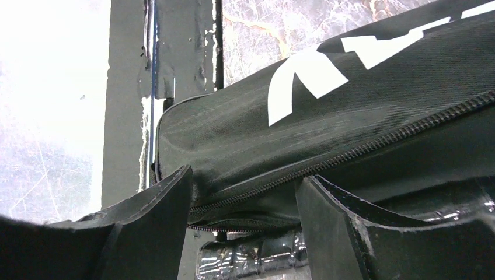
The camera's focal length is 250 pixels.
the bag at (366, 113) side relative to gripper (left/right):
right
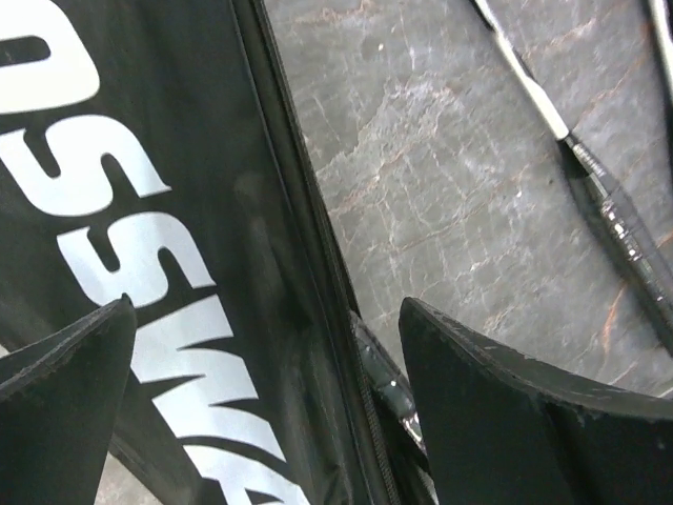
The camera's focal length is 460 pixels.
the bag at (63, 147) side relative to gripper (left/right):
left
